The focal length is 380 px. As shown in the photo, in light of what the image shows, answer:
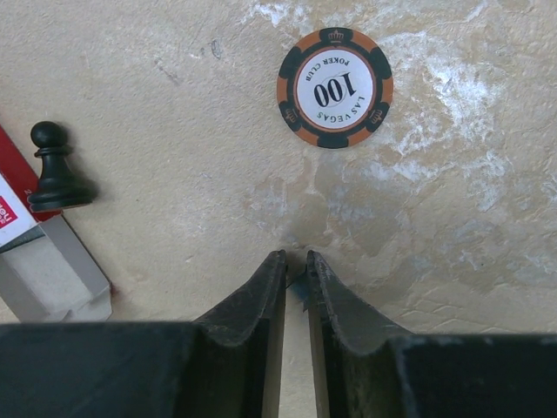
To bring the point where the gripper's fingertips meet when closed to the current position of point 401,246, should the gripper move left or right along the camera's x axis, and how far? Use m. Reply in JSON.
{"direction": "right", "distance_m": 0.042}

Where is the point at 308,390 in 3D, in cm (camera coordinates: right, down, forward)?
(1.4, 8.2, 16.9)

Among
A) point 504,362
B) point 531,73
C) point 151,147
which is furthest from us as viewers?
point 151,147

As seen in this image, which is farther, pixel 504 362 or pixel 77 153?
pixel 77 153

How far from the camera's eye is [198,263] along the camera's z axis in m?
0.158

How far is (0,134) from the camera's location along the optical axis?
14.9 centimetres

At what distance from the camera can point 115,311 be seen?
17.0 cm

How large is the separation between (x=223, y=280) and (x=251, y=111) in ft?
0.228

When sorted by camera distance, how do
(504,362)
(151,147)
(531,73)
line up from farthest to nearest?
(151,147), (531,73), (504,362)

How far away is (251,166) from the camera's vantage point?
143mm

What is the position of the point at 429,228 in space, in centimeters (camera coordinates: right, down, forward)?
(5.7, 0.7, 14.0)

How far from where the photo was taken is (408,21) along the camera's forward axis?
0.122 metres

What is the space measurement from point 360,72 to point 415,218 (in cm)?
5.7

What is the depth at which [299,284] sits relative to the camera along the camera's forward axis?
15.4cm

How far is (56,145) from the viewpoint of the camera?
14.4 centimetres

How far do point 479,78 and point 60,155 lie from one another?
0.500ft

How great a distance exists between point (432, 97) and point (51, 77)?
13.8cm

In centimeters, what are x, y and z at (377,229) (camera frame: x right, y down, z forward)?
(3.8, 0.8, 14.3)

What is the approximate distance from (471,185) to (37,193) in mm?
155

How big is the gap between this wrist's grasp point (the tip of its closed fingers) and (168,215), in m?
0.056

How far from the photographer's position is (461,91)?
0.126m

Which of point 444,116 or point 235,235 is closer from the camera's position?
point 444,116

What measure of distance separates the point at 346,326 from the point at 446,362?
0.153ft

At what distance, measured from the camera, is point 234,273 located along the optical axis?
6.18 inches

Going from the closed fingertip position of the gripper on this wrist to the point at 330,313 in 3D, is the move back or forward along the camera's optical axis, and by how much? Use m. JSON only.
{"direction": "back", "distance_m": 0.063}

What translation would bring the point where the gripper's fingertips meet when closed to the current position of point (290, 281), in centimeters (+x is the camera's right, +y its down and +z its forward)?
(-0.1, 0.2, 0.7)
